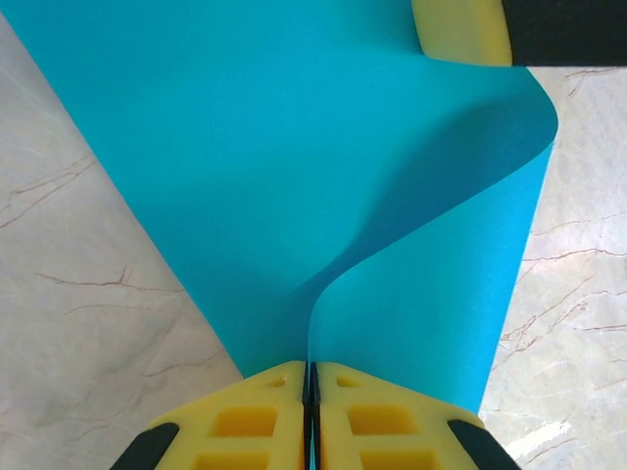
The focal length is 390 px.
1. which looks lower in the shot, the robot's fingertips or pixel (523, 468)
pixel (523, 468)
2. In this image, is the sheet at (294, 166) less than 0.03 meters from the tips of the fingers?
no
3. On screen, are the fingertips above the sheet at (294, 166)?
no
